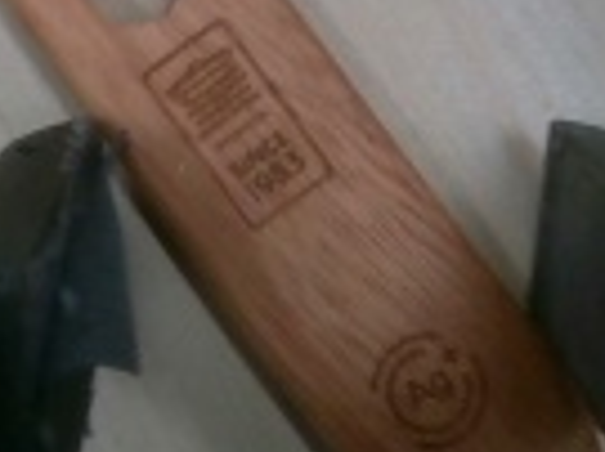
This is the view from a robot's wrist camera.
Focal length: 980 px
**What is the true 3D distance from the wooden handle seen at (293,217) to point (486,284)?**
2.2 cm.

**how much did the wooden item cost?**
Can't tell from the photo.

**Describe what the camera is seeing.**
A flat reddish-brown wooden piece with dark engraved markings lies diagonally on a pale surface, with dark gripper fingers at the left and right edges.

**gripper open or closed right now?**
Open, fingers are apart.

